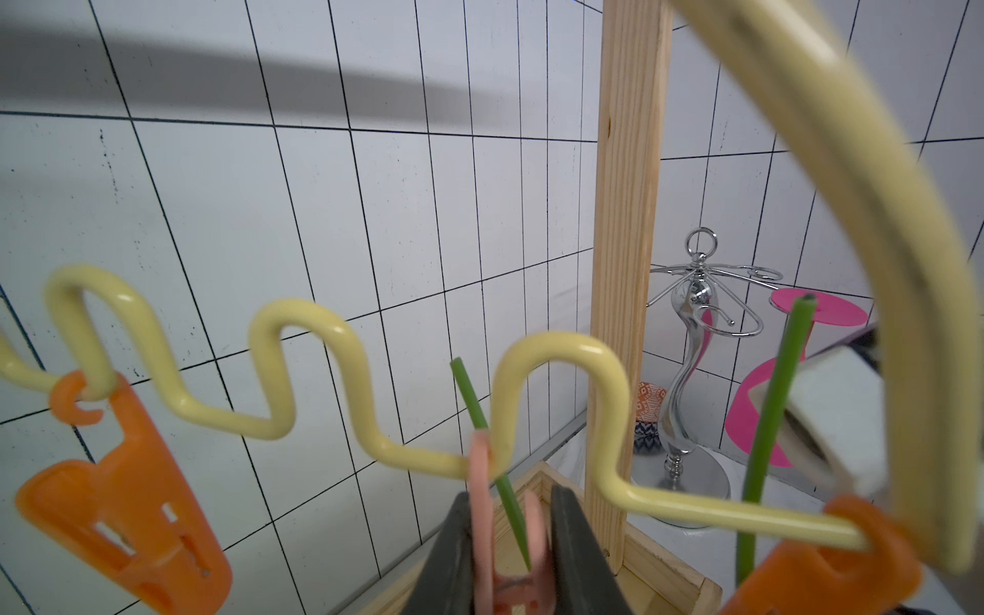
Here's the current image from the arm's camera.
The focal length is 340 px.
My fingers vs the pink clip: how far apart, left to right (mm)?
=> Left by 3 millimeters
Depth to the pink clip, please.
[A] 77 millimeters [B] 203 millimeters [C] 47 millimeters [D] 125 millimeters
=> [A]
